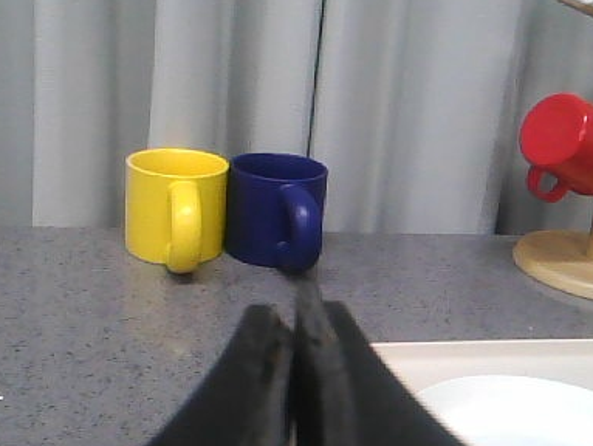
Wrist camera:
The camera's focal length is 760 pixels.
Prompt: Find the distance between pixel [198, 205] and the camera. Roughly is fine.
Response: About 61 centimetres.

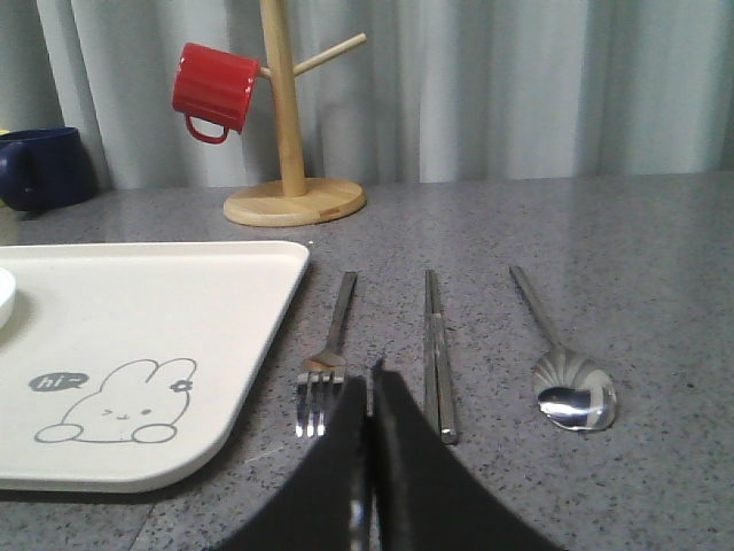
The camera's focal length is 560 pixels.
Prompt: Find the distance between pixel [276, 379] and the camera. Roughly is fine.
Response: About 30 centimetres.

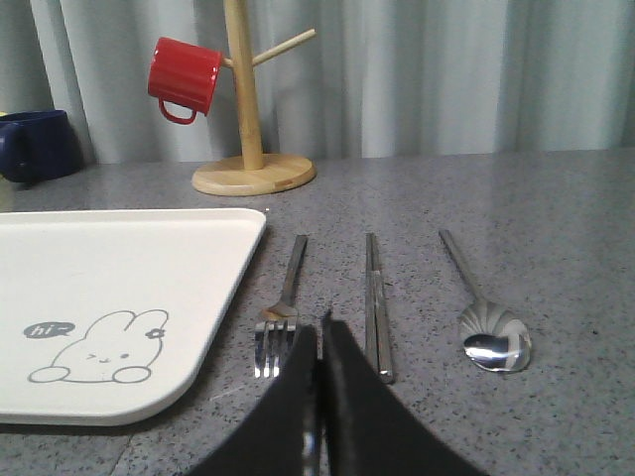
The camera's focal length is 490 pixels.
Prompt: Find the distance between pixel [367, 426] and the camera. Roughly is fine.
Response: About 7 centimetres.

